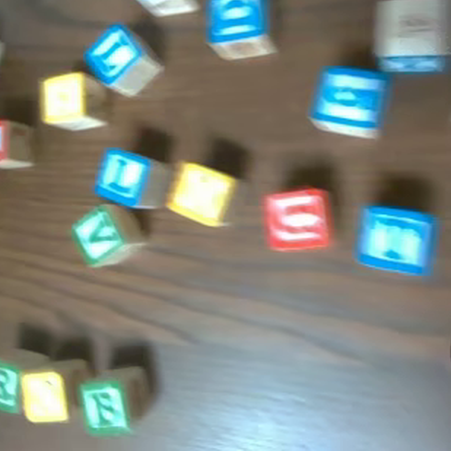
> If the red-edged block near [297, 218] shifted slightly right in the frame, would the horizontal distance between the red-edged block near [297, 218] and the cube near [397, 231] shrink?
yes
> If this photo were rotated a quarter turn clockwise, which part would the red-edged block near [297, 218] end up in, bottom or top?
bottom
